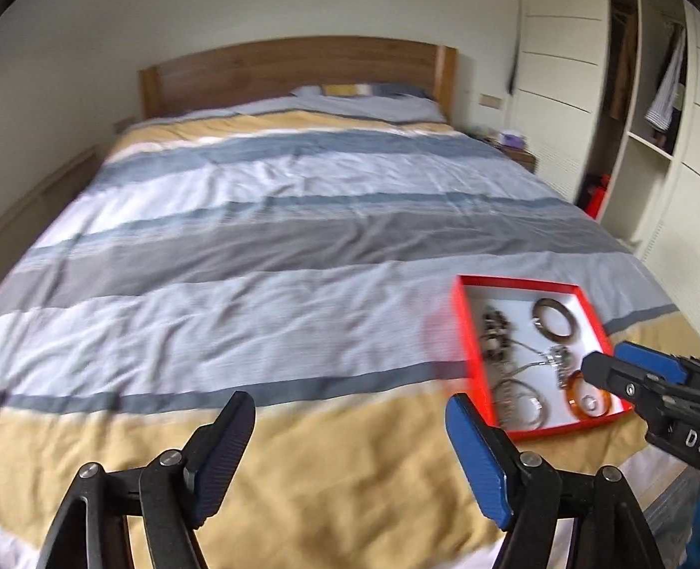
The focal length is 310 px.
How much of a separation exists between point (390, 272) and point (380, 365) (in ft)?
0.52

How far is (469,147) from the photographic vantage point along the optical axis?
1.08 m

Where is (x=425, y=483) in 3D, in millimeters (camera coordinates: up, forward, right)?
(-165, 213, 64)

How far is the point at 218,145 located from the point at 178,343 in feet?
3.23

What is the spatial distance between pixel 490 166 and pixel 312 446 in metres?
0.98

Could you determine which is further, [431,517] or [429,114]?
[429,114]

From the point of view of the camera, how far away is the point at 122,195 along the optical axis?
713mm

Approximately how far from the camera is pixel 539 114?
1.44 metres

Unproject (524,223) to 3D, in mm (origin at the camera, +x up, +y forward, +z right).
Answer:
(141, 586, 378)

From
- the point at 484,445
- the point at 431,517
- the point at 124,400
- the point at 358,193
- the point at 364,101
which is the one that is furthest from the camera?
the point at 364,101

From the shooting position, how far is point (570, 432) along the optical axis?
0.24m

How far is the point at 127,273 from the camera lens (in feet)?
1.38

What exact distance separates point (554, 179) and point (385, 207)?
149.8 cm

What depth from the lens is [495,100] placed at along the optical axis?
1671mm

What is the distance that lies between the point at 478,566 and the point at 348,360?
242mm

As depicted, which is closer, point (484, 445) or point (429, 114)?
point (484, 445)

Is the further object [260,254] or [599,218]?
[599,218]

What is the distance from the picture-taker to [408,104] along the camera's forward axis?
1.39 m

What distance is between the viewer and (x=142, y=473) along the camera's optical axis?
0.06 metres

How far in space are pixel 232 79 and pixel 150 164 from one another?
828mm

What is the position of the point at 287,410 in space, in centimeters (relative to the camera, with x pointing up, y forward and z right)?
(-11.6, 26.6, -5.9)

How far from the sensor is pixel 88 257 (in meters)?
0.46

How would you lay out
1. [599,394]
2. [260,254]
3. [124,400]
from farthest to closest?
[260,254] > [599,394] > [124,400]
